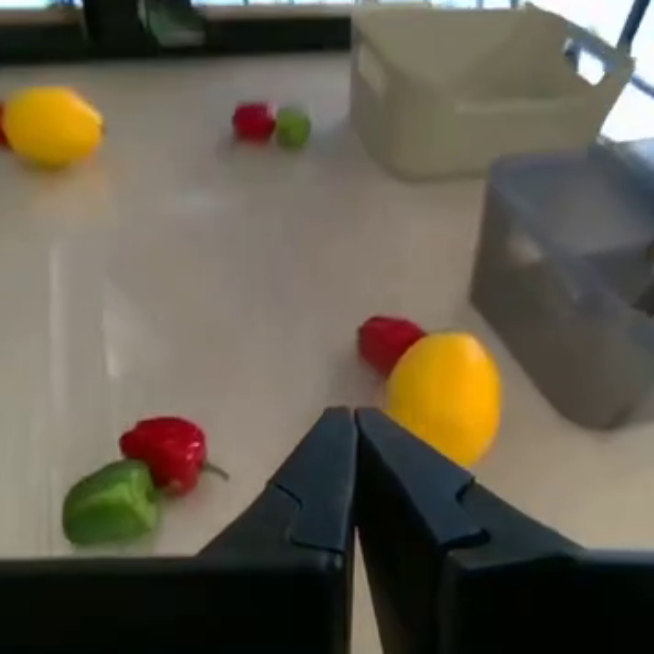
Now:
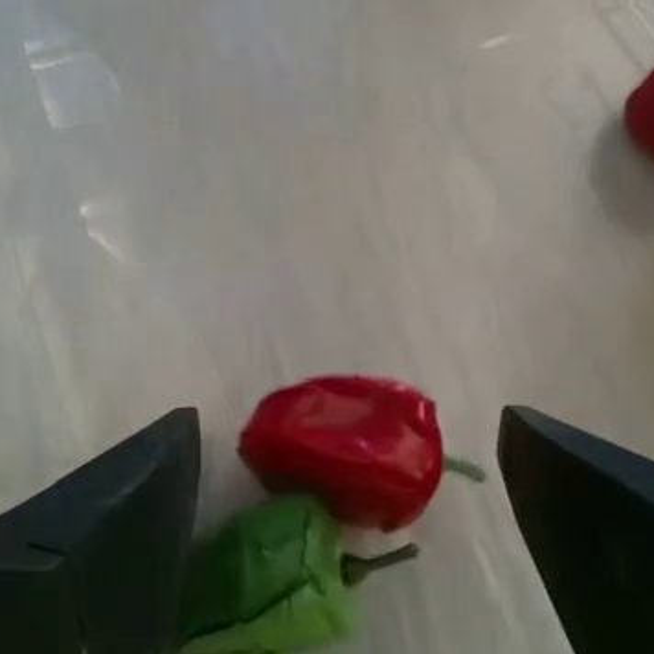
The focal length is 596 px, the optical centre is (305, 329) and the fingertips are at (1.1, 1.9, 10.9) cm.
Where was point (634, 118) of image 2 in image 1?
[360, 343]
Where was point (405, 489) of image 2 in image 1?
[187, 468]
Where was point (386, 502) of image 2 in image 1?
[180, 474]
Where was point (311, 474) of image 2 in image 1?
[147, 456]
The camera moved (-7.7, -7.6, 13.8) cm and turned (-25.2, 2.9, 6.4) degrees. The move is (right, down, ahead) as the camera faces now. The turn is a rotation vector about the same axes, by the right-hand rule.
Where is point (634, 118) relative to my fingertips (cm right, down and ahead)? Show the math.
Same point in image 1: (360, 343)
Lens distortion: small
Corrected for the turn = (360, 343) rotated by (25.2, -2.9, -6.4) degrees = (319, 61)
Disparity in x = 319 - 634 = -315 px
Pixels from centre = 319 - 305 = 14 px
Depth = (focal length * move right - pixels from centre * move ahead) / disparity = (596 * (-7.7) - 14 * 13.8) / (-315) = (-4589.2 - 193.2) / (-315) = -4782.4 / (-315) = 15.2 cm
Right of the camera = (x - centre x) * depth / focal length = (634 - 305) * 15.2 / 596 = 8.4 cm
Down from the camera = (y - centre y) * depth / focal length = (118 - 329) * 15.2 / 596 = -5.4 cm
Offset = (right, down, depth) - fingertips = (8.4, -5.4, 15.2) - (1.1, 1.9, 10.9) = (7.3, -7.3, 4.3) cm
If I closed now, would that point be between the fingertips? no
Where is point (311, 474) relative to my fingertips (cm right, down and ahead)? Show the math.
Same point in image 1: (147, 456)
Lens distortion: small
Corrected for the turn = (147, 456) rotated by (25.2, -2.9, -6.4) degrees = (115, 209)
Disparity in y = 209 - 474 = -265 px
Pixels from centre = 209 - 329 = -120 px
Depth = (focal length * move down - pixels from centre * move ahead) / disparity = (596 * (-7.6) - (-120) * 13.8) / (-265) = (-4529.6 - (-1656)) / (-265) = -2873.6 / (-265) = 10.8 cm
Right of the camera = (x - centre x) * depth / focal length = (311 - 305) * 10.8 / 596 = 0.1 cm
Down from the camera = (y - centre y) * depth / focal length = (474 - 329) * 10.8 / 596 = 2.6 cm
Offset = (right, down, depth) - fingertips = (0.1, 2.6, 10.8) - (1.1, 1.9, 10.9) = (-1.0, 0.7, -0.1) cm
If I closed now, would that point be between the fingertips? yes
